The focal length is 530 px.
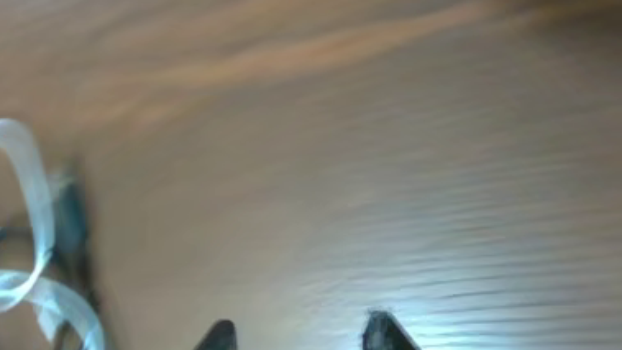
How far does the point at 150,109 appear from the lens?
0.279 meters

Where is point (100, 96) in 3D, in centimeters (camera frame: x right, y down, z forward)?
(-11.7, -4.4, 29.2)

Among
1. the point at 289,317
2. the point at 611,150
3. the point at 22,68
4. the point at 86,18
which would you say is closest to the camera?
the point at 611,150

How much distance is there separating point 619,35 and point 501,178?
65mm

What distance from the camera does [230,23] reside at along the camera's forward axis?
0.841 feet

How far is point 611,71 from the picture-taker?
0.195 metres

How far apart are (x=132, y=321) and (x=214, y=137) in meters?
0.116

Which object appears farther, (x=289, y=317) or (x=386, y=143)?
(x=289, y=317)

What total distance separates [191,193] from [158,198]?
0.071ft

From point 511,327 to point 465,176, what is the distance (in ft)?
0.205

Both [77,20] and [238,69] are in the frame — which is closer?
[238,69]

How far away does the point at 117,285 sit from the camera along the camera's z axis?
296mm

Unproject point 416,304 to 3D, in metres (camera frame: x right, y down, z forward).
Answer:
(0.045, 0.055, 0.229)

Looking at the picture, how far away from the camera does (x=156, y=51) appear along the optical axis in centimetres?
27.5

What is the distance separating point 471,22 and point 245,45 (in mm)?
103

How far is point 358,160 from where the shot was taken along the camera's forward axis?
0.771 ft

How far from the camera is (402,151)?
0.745 feet

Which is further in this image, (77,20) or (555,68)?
(77,20)

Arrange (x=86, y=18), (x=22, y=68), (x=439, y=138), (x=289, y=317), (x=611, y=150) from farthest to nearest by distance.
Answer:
(x=22, y=68) → (x=86, y=18) → (x=289, y=317) → (x=439, y=138) → (x=611, y=150)

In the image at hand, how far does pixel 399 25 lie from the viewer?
0.224 meters

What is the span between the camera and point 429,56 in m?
0.221

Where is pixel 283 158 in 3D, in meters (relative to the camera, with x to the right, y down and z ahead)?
(-0.013, -0.008, 0.249)

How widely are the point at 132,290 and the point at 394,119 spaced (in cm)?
17.3
